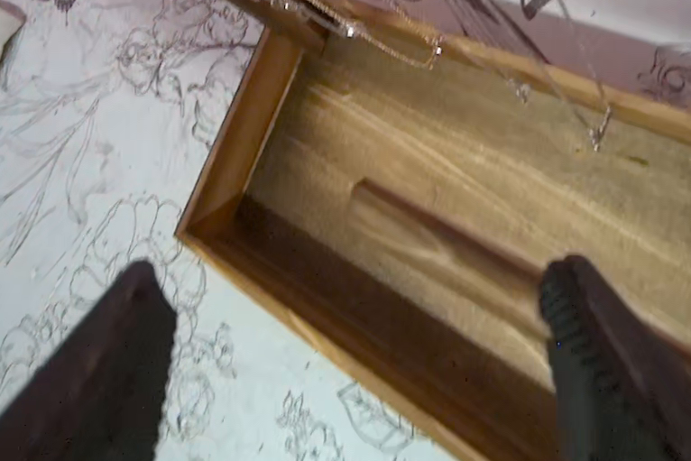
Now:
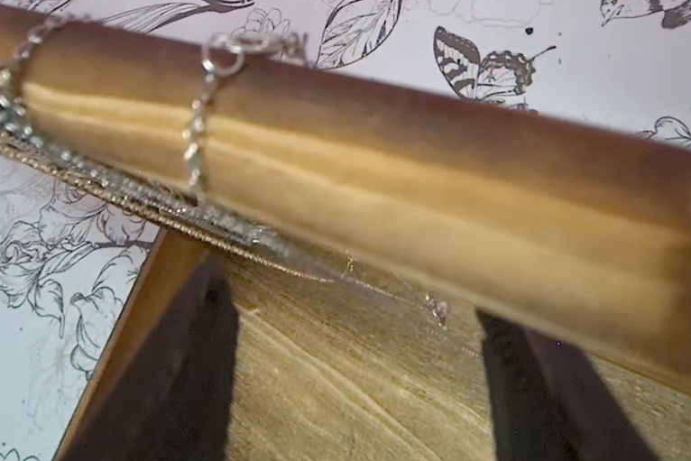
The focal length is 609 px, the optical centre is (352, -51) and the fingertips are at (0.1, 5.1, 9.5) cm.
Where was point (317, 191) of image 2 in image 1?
out of view
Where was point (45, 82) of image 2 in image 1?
out of view
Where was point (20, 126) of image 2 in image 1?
out of view
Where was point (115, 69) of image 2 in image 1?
out of view
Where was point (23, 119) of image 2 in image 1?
out of view
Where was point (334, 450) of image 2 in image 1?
[418, 200]
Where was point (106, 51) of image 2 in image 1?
out of view
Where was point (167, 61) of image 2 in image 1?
out of view
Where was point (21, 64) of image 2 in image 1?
out of view
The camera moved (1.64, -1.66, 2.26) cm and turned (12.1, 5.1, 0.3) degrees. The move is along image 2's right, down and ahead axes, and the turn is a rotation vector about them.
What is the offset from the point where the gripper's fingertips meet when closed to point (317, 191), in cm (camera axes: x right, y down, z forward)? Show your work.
In image 1: out of view, so can't triangulate
Depth ≈ 6.2 cm
Right of the camera ≈ -0.4 cm
Down from the camera ≈ 2.3 cm
From the fingertips = (right, down, depth) - fingertips = (-0.4, 2.3, 6.2) - (0.1, 5.1, 9.5) = (-0.5, -2.8, -3.3) cm
Is that point where the fingertips would close? no
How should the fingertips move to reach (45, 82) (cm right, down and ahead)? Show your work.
In image 1: out of view, so can't triangulate
Depth ≈ 8.6 cm
Right of the camera = (x - centre x) · depth / focal length = (45 - 352) · 8.6 / 609 = -4.3 cm
Down from the camera = (y - centre y) · depth / focal length = (82 - (-51)) · 8.6 / 609 = 1.9 cm
From the fingertips = (right, down, depth) - fingertips = (-4.3, 1.9, 8.6) - (0.1, 5.1, 9.5) = (-4.4, -3.2, -0.9) cm
Is that point where the fingertips would close? no
